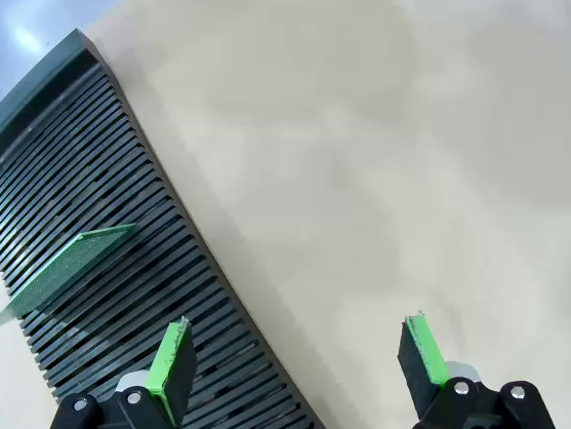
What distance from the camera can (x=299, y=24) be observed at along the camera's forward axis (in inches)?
10.80

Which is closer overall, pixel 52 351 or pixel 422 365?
pixel 422 365

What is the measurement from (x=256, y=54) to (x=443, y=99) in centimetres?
14.7

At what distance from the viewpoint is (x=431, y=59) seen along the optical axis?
0.839ft

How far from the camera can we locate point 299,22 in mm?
275

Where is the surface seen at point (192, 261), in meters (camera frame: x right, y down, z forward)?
(-0.061, 0.030, 0.235)

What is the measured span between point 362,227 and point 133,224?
0.155m

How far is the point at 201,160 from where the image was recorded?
26.6 centimetres

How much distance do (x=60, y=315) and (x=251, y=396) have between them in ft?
0.518

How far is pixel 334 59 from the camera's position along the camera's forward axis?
0.265 metres

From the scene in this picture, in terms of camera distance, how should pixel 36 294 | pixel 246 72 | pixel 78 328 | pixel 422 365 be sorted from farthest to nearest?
pixel 246 72, pixel 78 328, pixel 36 294, pixel 422 365

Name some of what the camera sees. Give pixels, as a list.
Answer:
- PCB [70, 266]

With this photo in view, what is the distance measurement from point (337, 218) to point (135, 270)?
5.59 inches

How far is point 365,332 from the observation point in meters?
0.232

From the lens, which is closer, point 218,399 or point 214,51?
point 218,399

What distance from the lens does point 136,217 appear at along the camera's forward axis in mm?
244

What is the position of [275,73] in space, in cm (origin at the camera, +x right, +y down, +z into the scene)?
(-0.8, -10.7, 26.9)

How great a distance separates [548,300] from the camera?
21.7 centimetres
